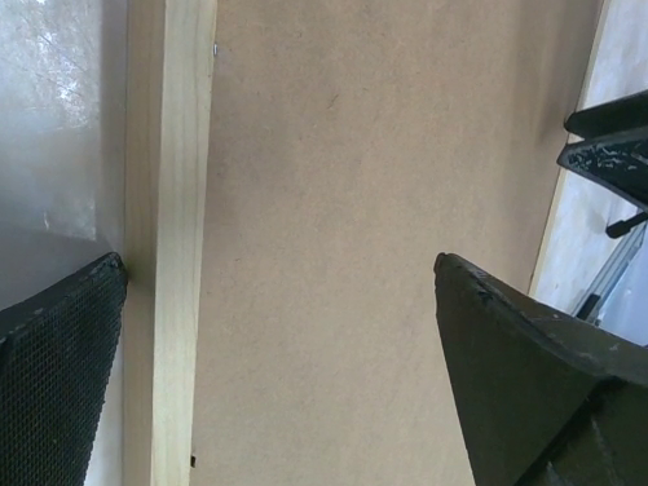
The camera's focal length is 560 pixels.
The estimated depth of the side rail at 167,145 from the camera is 0.136 metres.
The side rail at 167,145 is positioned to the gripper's left.
